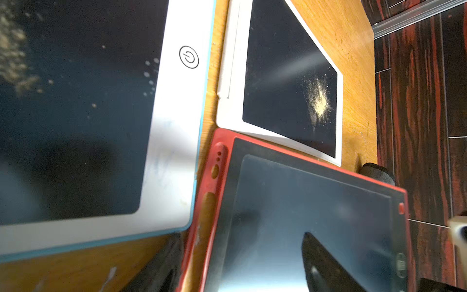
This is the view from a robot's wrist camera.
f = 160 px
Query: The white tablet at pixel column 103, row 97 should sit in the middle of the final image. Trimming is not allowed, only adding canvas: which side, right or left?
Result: left
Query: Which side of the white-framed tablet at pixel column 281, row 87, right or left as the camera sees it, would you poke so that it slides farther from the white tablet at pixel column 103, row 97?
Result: left
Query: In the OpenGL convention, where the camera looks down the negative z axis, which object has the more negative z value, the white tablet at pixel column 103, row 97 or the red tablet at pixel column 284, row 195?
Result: the red tablet
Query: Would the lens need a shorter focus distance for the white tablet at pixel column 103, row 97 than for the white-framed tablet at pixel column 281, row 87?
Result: yes
